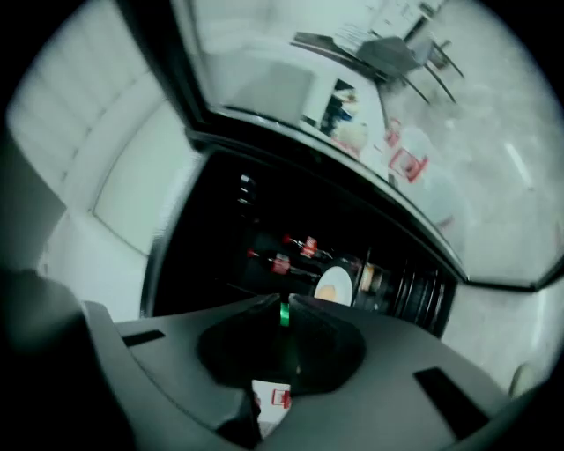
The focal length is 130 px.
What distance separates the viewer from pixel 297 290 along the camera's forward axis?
41.9cm

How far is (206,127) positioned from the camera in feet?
0.48

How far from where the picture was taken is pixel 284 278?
16.17 inches

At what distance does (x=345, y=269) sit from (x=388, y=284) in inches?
13.12

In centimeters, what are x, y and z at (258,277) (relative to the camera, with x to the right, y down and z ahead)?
(-8.1, 15.2, 40.1)

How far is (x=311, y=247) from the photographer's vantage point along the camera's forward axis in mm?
369

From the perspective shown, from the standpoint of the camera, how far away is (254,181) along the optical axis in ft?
0.74

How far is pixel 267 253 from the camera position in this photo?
39.6cm

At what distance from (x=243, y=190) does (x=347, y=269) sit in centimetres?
41.0

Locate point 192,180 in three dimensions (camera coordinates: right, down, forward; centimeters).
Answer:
(-14.1, -7.4, 17.4)

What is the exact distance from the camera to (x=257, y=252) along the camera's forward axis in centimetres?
39.5

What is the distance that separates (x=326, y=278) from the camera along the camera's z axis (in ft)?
1.36

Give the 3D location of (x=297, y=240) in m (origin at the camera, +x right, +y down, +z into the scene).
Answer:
(0.037, 0.035, 0.380)

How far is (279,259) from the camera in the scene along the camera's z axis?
1.241 ft
